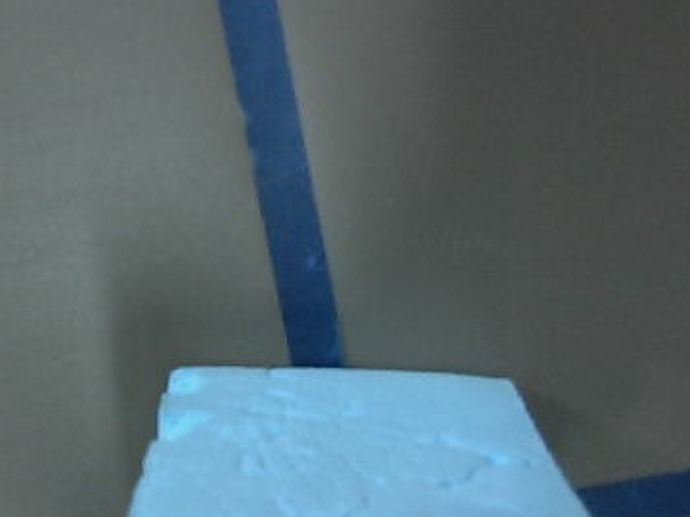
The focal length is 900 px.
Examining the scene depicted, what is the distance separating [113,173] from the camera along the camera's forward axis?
0.158m

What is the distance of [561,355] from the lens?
0.171 metres

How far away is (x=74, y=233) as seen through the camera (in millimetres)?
160

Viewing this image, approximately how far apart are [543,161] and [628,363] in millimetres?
42

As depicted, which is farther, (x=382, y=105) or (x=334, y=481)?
(x=382, y=105)

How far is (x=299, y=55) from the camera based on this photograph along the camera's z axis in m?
0.155

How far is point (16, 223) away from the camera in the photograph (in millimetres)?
159

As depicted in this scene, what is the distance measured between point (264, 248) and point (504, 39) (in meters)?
0.055

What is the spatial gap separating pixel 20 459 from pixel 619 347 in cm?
11.5

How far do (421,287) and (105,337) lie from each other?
0.059 meters

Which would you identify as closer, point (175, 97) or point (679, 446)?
point (175, 97)

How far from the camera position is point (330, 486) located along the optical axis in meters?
0.119

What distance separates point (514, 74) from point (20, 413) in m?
0.110

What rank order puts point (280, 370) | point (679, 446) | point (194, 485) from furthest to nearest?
1. point (679, 446)
2. point (280, 370)
3. point (194, 485)

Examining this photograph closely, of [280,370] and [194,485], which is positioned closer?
[194,485]

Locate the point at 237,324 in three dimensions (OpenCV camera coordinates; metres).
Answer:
(-0.020, 0.012, 0.165)

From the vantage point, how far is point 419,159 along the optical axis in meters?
0.161

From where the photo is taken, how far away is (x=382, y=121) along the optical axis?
15.9 centimetres

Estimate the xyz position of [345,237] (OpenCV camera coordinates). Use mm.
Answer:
(0, -4, 163)

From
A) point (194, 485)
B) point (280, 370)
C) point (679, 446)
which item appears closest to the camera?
point (194, 485)

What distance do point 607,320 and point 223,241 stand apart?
0.236 feet

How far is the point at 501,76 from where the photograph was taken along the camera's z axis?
0.520 ft

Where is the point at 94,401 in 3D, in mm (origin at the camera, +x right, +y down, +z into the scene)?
(-48, 27, 167)
